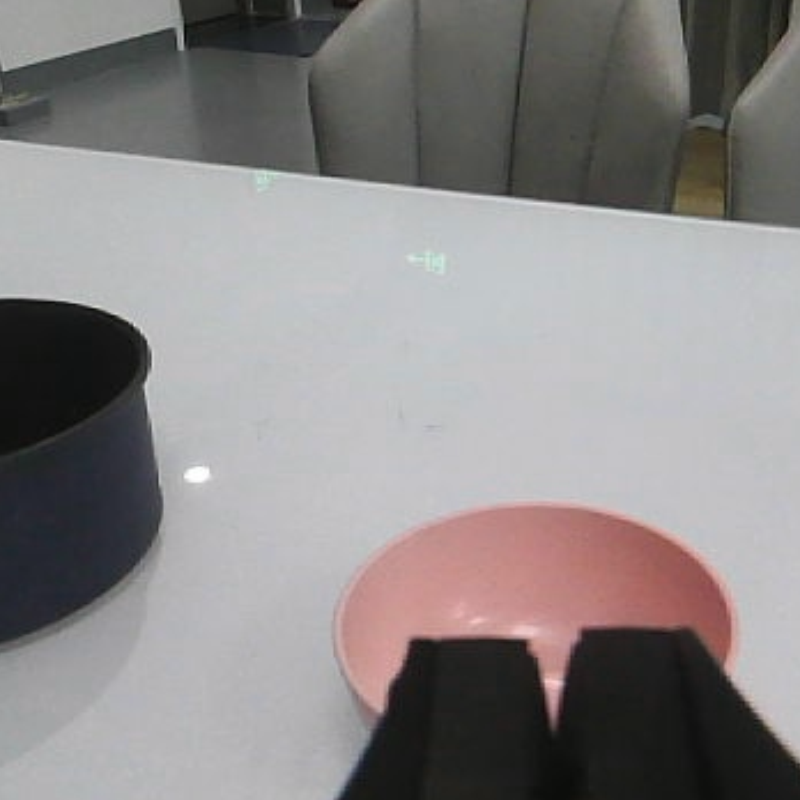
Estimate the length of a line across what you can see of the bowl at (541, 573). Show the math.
Physical size ≈ 13.5 cm
Edges: (335, 615), (730, 600)
Size in the image = √((730 − 335)² + (615 − 600)²) = 395 px
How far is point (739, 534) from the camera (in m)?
0.525
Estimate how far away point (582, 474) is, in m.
0.573
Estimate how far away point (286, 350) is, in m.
0.699
